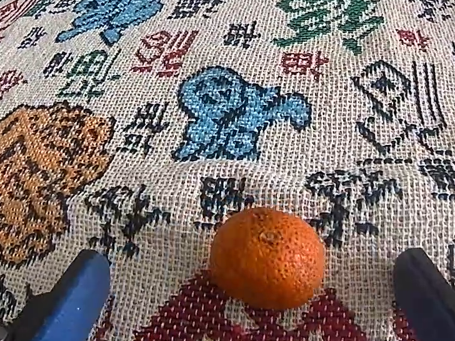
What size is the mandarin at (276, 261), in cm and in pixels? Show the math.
Real span ≈ 3.1 cm
Endpoints: (212, 243), (323, 275)
Span in pixels = √((323 - 212)² + (275 - 243)²) = 116 px
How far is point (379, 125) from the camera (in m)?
0.150
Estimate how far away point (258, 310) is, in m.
0.111
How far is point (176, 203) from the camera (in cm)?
13.2
